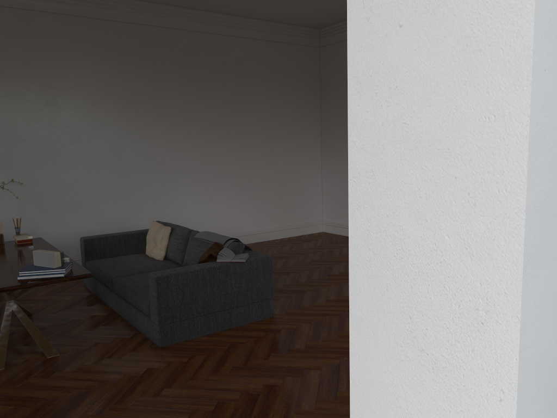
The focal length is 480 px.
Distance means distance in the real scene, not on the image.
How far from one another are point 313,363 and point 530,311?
2.83 metres

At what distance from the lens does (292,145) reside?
30.4ft

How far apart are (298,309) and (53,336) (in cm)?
244

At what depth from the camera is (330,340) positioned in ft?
14.1

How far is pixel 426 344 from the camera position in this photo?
71cm

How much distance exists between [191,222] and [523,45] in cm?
785

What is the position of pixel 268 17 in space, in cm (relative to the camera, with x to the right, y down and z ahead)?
(-17, -354, 843)

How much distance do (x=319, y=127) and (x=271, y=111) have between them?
1.18m

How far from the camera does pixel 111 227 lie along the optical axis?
24.3 feet

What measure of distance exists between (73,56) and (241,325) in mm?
4731

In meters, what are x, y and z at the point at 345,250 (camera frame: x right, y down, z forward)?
(1.12, 0.52, 8.05)

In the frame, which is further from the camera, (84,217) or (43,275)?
(84,217)

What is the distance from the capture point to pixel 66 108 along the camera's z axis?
22.6ft

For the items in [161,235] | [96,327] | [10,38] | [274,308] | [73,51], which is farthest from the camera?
[73,51]

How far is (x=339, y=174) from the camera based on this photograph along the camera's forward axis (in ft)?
30.7

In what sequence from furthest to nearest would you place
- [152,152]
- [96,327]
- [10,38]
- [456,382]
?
[152,152], [10,38], [96,327], [456,382]

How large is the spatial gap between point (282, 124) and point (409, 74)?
857 cm

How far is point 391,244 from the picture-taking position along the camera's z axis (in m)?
0.74

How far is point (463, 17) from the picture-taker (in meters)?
0.61

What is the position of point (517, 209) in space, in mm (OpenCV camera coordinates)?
(285, -12, 576)

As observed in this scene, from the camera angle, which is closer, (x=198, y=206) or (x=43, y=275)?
(x=43, y=275)

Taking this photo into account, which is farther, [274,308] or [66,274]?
[274,308]

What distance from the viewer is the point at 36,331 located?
4324 millimetres
